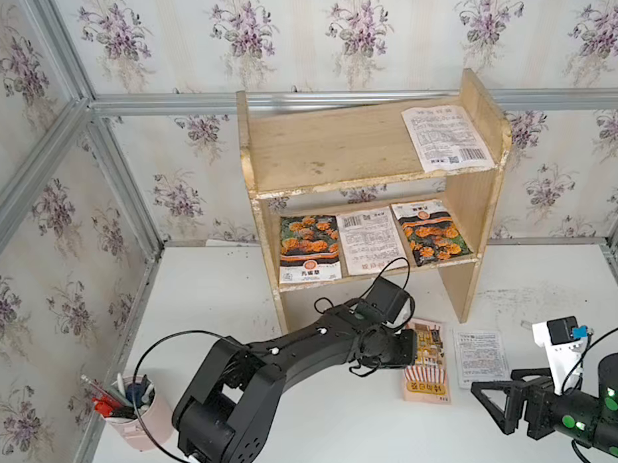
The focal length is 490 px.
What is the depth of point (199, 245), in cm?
125.0
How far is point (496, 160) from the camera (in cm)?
75.0
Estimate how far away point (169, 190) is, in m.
1.15
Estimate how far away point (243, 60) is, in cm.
92.5
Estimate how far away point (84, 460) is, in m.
0.93
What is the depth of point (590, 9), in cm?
87.0
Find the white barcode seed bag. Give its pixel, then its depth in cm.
(441, 135), 78.2 cm
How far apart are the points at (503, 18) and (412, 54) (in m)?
0.17
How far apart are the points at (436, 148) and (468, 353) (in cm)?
45.5
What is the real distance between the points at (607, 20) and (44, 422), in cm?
124.4
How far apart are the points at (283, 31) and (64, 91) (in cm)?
42.7
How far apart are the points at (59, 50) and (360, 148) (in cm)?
57.7
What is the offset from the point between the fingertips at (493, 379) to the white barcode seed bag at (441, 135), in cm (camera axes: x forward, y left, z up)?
10.2, 5.9, 37.5
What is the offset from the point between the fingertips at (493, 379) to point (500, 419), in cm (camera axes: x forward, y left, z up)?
-8.3, 1.3, -3.3
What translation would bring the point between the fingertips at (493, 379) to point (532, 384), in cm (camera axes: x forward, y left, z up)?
-9.7, -2.2, 1.3
